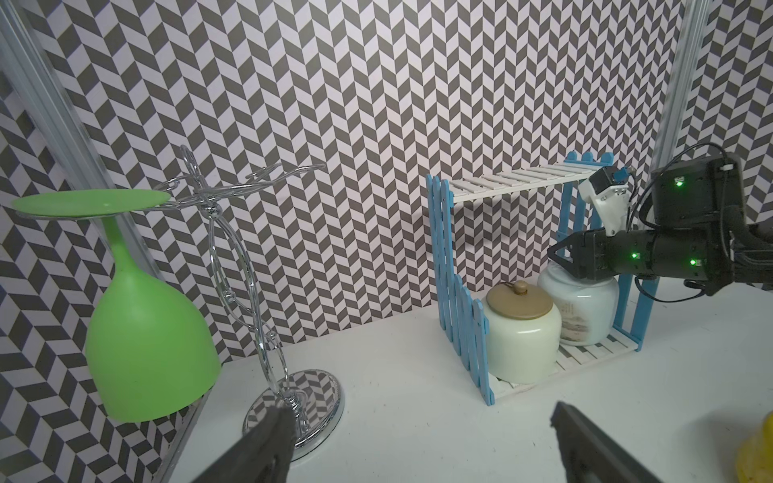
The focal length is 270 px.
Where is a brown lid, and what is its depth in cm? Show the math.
Position in the image: (521, 300)
Endpoints: (519, 280), (519, 319)
Span in pixels = 319 − 280 = 39 px
Real span ≈ 5.8 cm
Distance = focal length × real span / span in pixels = 270 × 5.8 / 39 = 40.2 cm
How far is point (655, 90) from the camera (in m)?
0.66
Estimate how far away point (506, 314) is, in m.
0.39
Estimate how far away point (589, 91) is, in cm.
60.9
